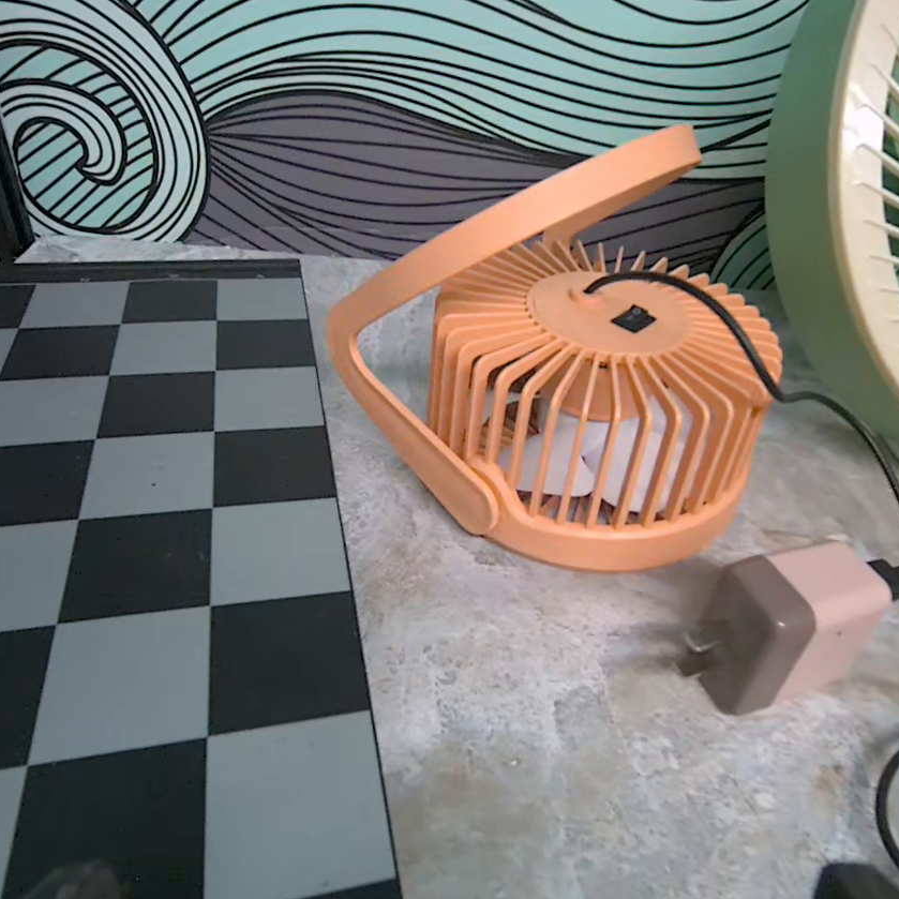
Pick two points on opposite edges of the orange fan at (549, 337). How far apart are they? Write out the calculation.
Physical span ~ 12.0 cm
Opposite edges: (495, 205), (644, 567)
Span in pixels = sqrt((644 - 495)**2 + (567 - 205)**2) = 391 px
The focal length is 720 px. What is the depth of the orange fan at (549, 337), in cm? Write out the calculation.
Distance from the camera = focal length * physical span / span in pixels = 720 * 12.0 / 391 = 22.1 cm
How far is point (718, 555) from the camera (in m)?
0.26
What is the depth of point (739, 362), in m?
0.24
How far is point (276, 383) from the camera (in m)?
0.26
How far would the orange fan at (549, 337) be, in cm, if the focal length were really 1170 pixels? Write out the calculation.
Distance from the camera = focal length * physical span / span in pixels = 1170 * 12.0 / 391 = 35.9 cm
